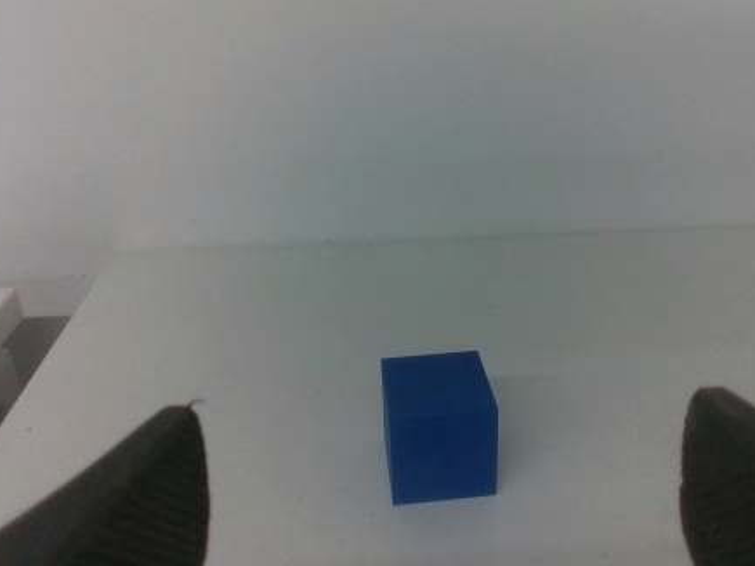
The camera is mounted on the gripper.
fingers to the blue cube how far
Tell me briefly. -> About 23.9 cm.
